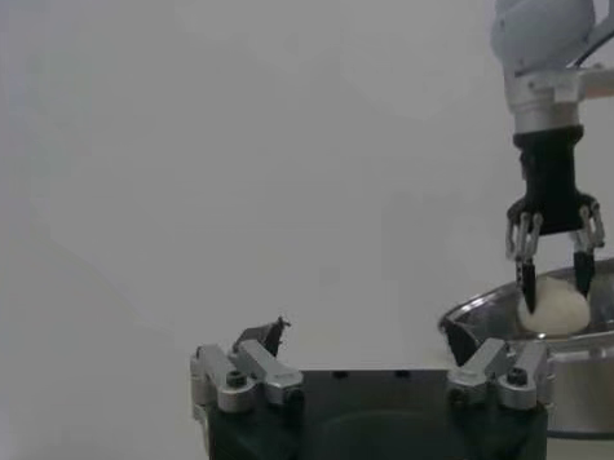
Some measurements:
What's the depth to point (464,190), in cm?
The camera is 69.4 cm from point (464,190).

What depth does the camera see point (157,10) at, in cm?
About 67.8 cm from the camera.

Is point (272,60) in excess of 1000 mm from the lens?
nope

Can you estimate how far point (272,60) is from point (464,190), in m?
Close to 0.380 m.

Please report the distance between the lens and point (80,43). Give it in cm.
About 67.5 cm.

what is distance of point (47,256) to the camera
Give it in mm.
Close to 684 mm.

